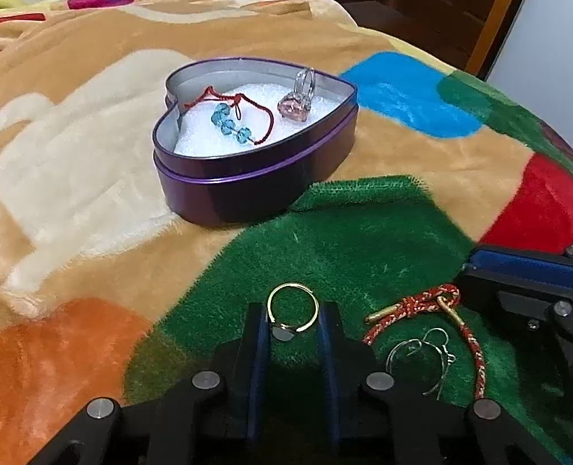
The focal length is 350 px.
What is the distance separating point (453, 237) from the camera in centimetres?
14.7

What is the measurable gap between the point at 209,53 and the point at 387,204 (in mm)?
175

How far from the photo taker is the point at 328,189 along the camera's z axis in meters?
0.150

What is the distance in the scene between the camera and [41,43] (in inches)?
7.93

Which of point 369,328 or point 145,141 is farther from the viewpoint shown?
point 145,141

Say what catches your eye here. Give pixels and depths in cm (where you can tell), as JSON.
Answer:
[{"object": "pink-stone ring", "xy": [297, 105]}, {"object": "gold ring", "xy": [292, 308]}, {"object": "open purple heart-shaped tin", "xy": [255, 185], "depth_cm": 13.3}]

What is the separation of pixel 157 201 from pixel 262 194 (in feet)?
0.166

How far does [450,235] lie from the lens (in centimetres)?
14.8

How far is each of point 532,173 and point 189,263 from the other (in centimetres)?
19.6

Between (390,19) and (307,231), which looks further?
(390,19)

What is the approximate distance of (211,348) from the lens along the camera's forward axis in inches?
4.52

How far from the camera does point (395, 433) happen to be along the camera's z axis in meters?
0.061

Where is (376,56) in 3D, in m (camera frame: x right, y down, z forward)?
(0.070, -0.137, 0.242)

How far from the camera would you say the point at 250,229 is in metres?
0.147

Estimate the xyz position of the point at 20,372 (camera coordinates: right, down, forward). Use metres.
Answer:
(-0.099, 0.052, 0.094)

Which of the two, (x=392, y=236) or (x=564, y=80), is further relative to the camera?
(x=564, y=80)

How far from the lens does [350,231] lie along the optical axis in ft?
0.476

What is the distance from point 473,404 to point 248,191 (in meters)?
0.105
